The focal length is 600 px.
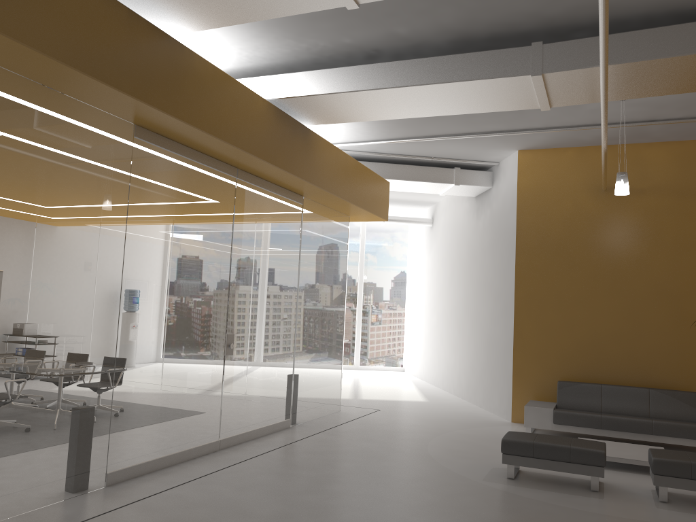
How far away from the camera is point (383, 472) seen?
248 inches

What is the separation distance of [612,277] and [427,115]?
4.34 metres

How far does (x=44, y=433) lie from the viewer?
186 inches

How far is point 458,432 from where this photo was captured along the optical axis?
866 centimetres

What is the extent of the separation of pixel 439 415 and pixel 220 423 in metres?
4.41

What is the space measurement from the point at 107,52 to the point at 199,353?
3.24 metres

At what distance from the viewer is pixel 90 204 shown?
202 inches

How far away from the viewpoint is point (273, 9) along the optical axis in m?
5.00

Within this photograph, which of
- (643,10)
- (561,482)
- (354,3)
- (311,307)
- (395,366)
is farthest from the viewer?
(395,366)

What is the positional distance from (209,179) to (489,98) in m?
3.18

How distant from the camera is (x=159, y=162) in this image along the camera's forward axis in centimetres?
593

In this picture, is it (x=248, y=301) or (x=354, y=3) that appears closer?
(x=354, y=3)

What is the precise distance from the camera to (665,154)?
9271 millimetres

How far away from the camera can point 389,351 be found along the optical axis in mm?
17745

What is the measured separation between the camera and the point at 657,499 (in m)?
5.76

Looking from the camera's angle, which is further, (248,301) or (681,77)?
(248,301)

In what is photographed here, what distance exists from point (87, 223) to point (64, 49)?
1456 millimetres

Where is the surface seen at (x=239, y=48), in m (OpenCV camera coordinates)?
(-1.21, -2.36, 6.70)

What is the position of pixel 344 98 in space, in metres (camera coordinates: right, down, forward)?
(-0.03, -1.83, 6.80)

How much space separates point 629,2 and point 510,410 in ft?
21.3

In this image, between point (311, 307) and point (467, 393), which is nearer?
point (311, 307)

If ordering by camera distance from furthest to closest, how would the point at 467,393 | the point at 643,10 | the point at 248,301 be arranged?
1. the point at 467,393
2. the point at 248,301
3. the point at 643,10

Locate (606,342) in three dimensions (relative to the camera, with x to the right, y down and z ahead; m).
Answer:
(4.00, 1.27, 9.33)
